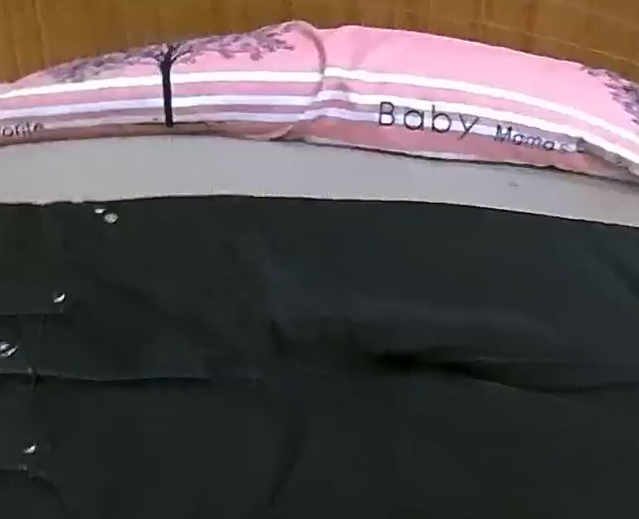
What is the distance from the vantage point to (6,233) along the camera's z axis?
0.40 m

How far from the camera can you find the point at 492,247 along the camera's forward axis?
469mm

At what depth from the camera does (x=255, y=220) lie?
1.490 ft

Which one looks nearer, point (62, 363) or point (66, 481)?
point (66, 481)

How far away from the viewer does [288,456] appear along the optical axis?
11.16 inches

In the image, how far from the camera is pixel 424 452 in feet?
0.97

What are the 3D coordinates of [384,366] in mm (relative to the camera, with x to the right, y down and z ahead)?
(37, 58, 339)

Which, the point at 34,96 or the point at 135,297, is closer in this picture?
the point at 135,297

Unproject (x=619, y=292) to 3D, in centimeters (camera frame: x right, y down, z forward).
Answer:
(23.9, 1.2, 44.7)

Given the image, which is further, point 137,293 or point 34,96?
point 34,96

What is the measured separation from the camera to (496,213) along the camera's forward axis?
1.695 feet

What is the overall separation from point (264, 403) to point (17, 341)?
14.6cm

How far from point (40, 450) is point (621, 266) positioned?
461mm

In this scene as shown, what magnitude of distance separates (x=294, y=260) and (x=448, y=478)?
18.0cm

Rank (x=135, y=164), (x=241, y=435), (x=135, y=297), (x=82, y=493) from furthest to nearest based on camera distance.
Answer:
(x=135, y=164)
(x=135, y=297)
(x=241, y=435)
(x=82, y=493)

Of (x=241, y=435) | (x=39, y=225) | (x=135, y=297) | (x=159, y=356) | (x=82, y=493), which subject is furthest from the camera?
(x=39, y=225)

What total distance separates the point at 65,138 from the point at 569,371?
486mm

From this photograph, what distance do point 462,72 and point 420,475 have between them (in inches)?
16.33

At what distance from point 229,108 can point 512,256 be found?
27.9 centimetres

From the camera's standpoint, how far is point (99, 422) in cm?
28.4

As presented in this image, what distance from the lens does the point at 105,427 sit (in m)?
0.28

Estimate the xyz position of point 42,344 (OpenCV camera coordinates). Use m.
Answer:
(-0.155, 0.044, 0.318)

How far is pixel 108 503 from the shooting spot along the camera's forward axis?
9.67 inches
